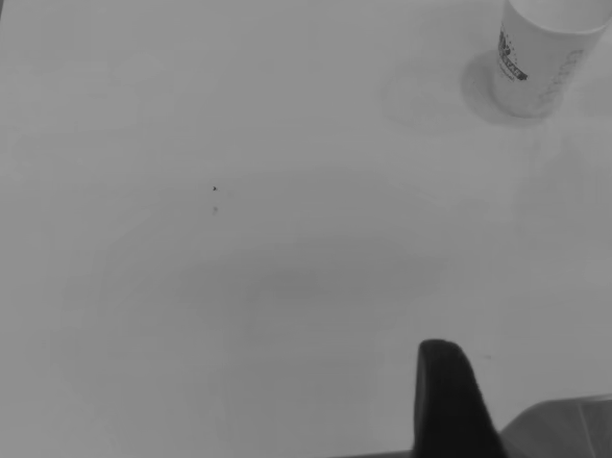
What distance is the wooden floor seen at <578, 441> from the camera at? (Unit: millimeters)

1196 mm

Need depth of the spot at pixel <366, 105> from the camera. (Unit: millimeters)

583 mm

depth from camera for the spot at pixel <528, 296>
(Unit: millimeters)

490 mm

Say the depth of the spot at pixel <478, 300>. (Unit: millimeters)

490 mm

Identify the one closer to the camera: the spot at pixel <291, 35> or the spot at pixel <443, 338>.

the spot at pixel <443, 338>

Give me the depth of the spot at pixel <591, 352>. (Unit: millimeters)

467 mm

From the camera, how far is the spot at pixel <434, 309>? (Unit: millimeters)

489 mm

